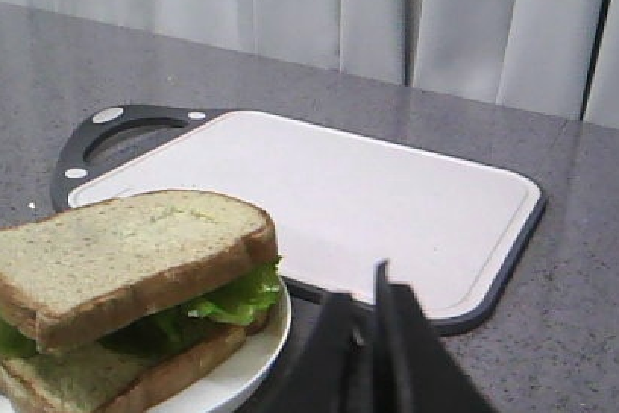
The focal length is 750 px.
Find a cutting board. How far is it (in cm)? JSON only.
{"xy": [355, 201], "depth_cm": 55.9}
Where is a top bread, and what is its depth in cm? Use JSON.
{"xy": [69, 277], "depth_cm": 33.3}
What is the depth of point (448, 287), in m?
0.46
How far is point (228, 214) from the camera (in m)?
0.41
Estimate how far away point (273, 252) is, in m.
0.39
